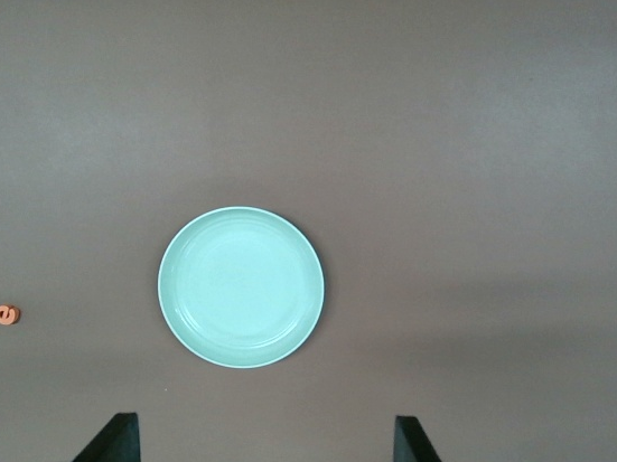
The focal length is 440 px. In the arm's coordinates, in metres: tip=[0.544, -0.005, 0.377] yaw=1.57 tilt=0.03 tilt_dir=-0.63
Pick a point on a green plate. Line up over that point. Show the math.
Green plate: at (241, 286)
Where the gripper would land: (294, 273)
Error right in the image ≈ -0.065 m
Error up in the image ≈ -0.016 m
Image right, in the arm's axes = (cos(yaw), sin(yaw)) = (cos(1.57), sin(1.57)) = (0.001, 1.000)
Image up, in the arm's axes = (-sin(yaw), cos(yaw)) = (-1.000, 0.001)
Move = error right × image right + error up × image up = -0.065 × (0.001, 1.000) + (-0.016) × (-1.000, 0.001) = (0.016, -0.065) m
Goal = tip + move = (0.544, -0.005) + (0.016, -0.065) = (0.560, -0.070) m
Length of the move = √(0.016² + (-0.065)²) = 0.067 m
Already lined up (within 0.02 m)? 0.067 ≥ 0.02, so no
